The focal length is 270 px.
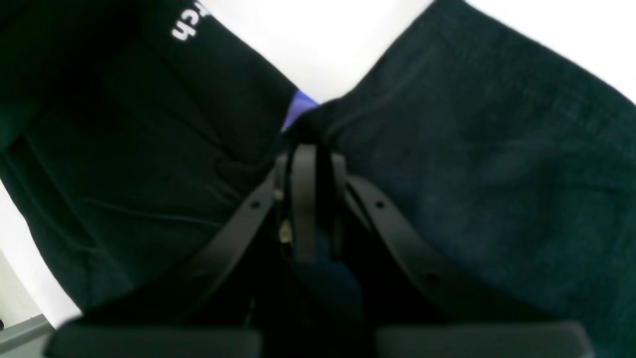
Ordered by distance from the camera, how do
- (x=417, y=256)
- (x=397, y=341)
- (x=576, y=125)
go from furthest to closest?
(x=576, y=125) > (x=417, y=256) > (x=397, y=341)

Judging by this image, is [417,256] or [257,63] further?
[257,63]

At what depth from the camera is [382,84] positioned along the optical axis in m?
0.153

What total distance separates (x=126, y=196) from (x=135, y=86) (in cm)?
6.3

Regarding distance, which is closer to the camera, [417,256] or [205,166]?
[417,256]

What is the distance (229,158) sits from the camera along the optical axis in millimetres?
149

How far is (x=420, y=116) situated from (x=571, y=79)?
7.6 cm

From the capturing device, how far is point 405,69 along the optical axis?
0.152 m

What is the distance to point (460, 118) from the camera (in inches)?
5.85

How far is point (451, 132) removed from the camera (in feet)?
0.489

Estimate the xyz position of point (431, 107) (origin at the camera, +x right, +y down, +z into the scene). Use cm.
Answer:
(6.2, -4.0, 15.1)

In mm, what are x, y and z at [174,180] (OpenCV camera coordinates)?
(-80, 1, 151)

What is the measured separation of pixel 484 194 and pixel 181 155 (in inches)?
6.38

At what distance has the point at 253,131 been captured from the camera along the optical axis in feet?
0.488

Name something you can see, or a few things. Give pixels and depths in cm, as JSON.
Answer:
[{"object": "T-shirt", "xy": [471, 164], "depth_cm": 14.6}]

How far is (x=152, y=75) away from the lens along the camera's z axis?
155mm

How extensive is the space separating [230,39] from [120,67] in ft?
0.212

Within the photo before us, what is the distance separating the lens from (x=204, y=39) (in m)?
0.165
